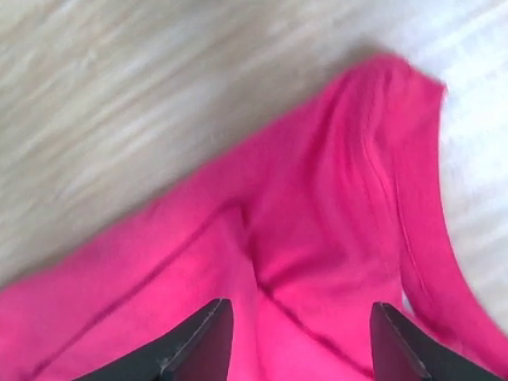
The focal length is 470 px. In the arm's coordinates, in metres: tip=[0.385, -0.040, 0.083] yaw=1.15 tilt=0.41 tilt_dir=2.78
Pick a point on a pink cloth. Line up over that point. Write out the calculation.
Pink cloth: pixel (314, 222)
Going straight down, the gripper lands at: (304, 236)
Error right in the image ≈ 0.004 m
Error up in the image ≈ 0.006 m
Image right, in the arm's axes = (cos(yaw), sin(yaw)) = (cos(1.15), sin(1.15)) = (0.408, 0.913)
Image up, in the arm's axes = (-sin(yaw), cos(yaw)) = (-0.913, 0.408)
Move = error right × image right + error up × image up = 0.004 × (0.408, 0.913) + 0.006 × (-0.913, 0.408) = (-0.004, 0.006) m
Target = tip + move = (0.385, -0.040) + (-0.004, 0.006) = (0.381, -0.034) m
Distance to move = √((-0.004)² + 0.006²) = 0.007 m
Already lined up (within 0.02 m)? 0.007 < 0.02, so yes
